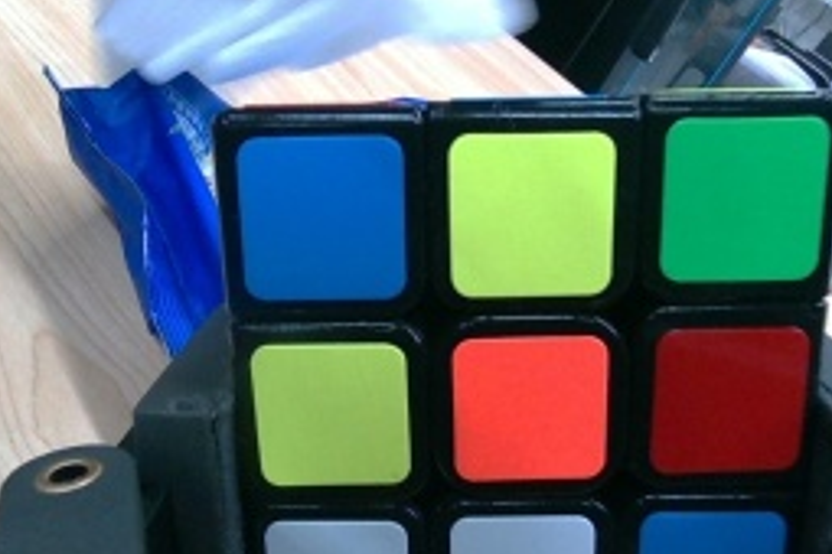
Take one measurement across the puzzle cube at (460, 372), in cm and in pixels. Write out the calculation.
Actual size: about 6.1 cm
Edge pixels: (237, 377), (817, 366)
Apparent size = sqrt((817 - 237)^2 + (377 - 366)^2) = 580 px
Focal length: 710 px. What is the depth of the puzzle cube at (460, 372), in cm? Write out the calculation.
Depth = focal length * actual size / apparent size = 710 * 6.1 / 580 = 7.5 cm
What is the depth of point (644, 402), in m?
0.07
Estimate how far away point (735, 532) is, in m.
0.08
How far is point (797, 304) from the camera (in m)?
0.07
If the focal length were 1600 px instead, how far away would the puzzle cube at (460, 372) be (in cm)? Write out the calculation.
Depth = focal length * actual size / apparent size = 1600 * 6.1 / 580 = 16.8 cm
